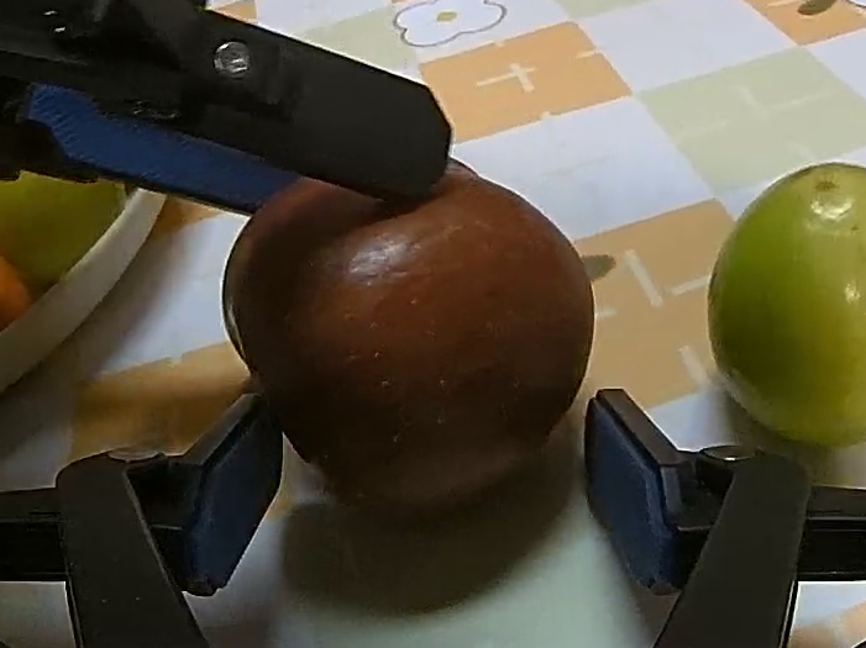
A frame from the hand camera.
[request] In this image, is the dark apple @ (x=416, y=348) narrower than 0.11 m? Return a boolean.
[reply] True
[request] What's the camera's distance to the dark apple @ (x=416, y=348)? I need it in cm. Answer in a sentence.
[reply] The dark apple @ (x=416, y=348) appears at a camera distance of 12.0 cm.
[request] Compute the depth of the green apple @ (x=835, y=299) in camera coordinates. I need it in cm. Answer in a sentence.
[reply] The green apple @ (x=835, y=299) appears at a camera distance of 13.4 cm.
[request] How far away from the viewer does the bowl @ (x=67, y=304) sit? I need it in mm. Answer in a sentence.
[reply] Along the camera's viewing axis, the bowl @ (x=67, y=304) is 208 mm out.
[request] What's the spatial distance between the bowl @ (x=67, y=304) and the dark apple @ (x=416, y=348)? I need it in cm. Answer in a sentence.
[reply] The real-world distance between the bowl @ (x=67, y=304) and the dark apple @ (x=416, y=348) is approximately 12.3 cm.
